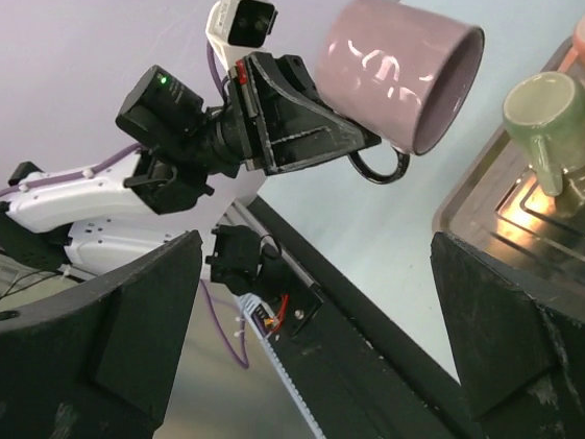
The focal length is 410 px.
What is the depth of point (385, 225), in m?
0.60
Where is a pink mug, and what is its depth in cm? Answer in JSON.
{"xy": [399, 64], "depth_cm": 23.9}
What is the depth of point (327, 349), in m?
0.55
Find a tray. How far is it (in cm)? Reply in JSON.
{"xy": [582, 243], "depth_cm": 41.1}
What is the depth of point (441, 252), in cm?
13.7
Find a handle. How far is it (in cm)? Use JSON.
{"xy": [550, 175], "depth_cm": 42.1}
